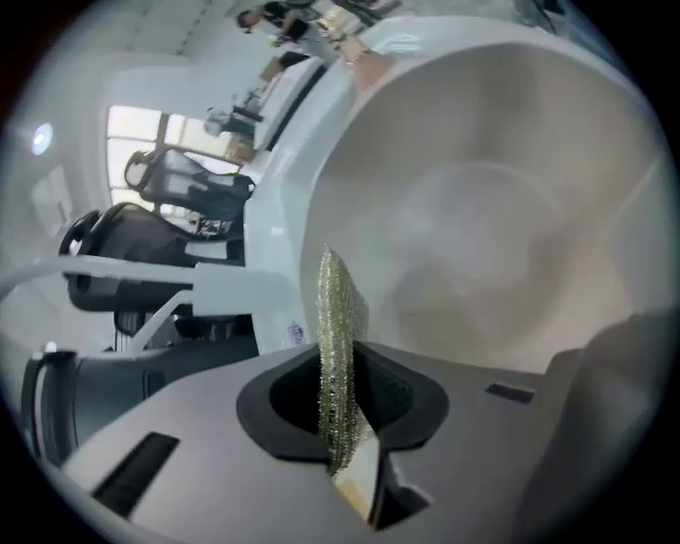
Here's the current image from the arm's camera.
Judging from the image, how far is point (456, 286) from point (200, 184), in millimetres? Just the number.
1198
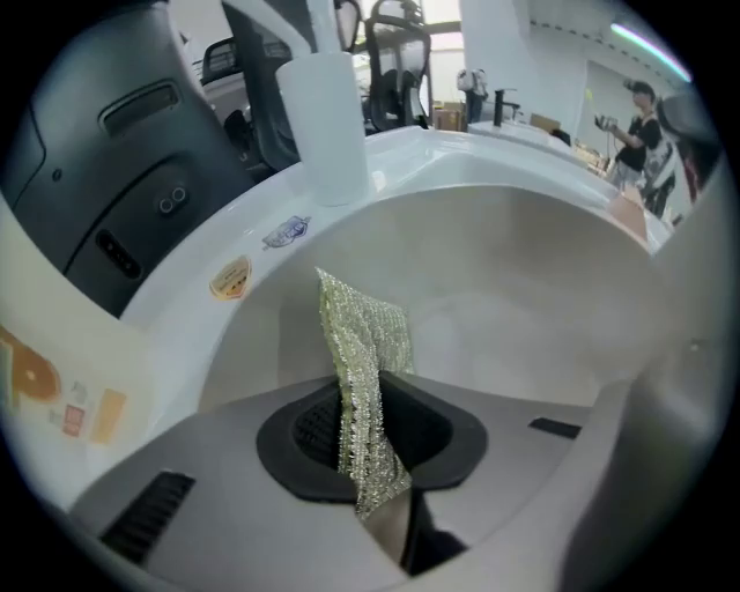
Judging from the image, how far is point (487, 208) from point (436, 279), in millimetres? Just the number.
80
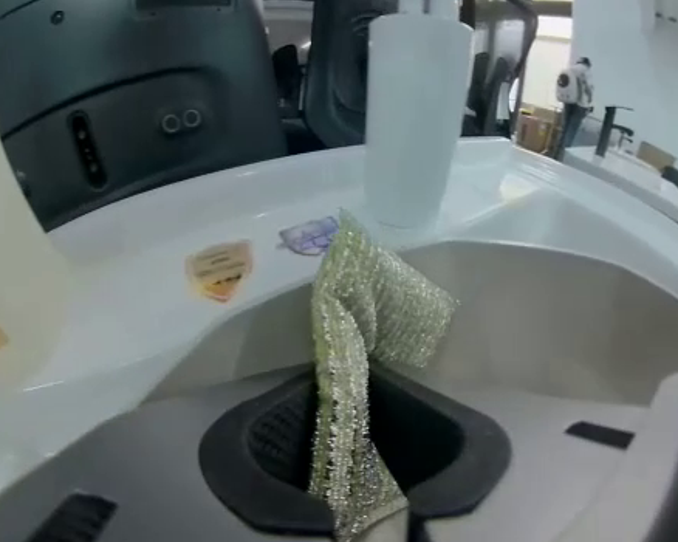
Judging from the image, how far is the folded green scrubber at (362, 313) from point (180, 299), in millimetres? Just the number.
87
